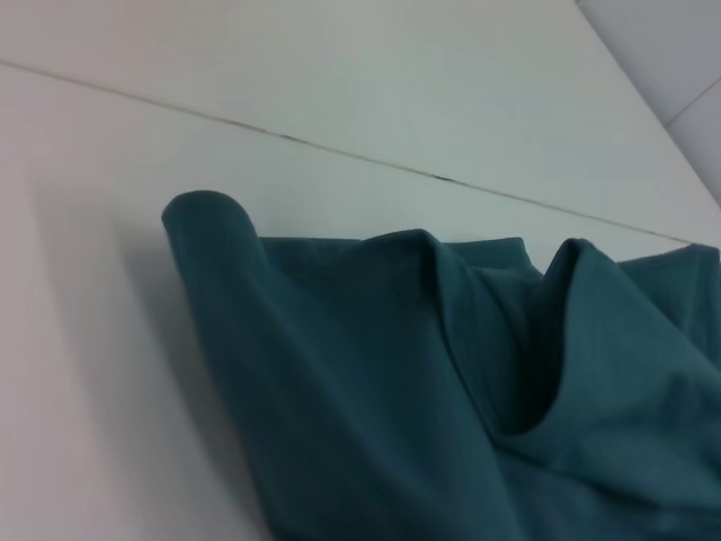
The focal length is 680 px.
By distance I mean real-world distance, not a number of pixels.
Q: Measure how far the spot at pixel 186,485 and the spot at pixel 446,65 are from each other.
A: 40.0cm
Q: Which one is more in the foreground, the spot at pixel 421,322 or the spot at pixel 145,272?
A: The spot at pixel 145,272
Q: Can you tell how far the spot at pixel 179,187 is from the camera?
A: 27.1cm
